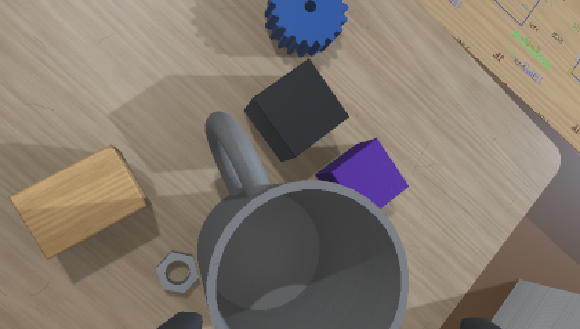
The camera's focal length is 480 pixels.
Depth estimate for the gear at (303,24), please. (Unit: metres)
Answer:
0.259
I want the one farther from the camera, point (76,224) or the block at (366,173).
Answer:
block at (366,173)
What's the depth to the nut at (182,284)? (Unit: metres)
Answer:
0.248
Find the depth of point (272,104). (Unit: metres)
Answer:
0.238
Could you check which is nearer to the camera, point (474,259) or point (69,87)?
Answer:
point (69,87)
